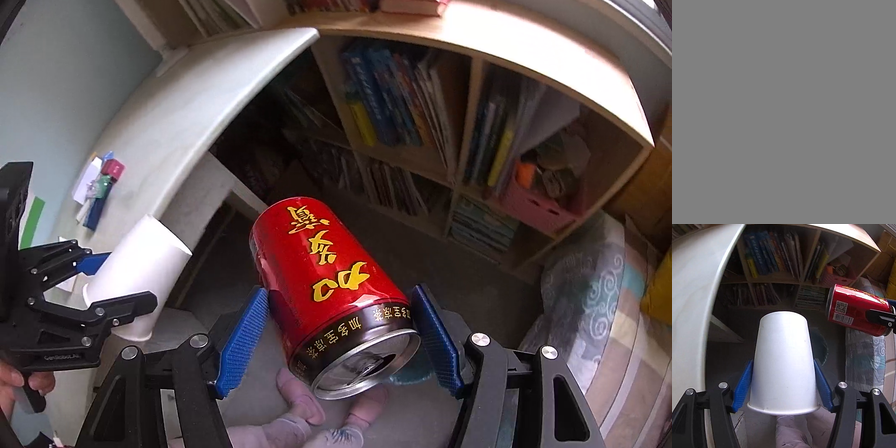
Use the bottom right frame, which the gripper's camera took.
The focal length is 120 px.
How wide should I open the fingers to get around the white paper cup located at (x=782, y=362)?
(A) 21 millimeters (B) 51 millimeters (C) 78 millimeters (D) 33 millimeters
(B)
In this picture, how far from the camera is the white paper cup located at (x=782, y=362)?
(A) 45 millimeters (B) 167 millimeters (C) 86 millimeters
(C)
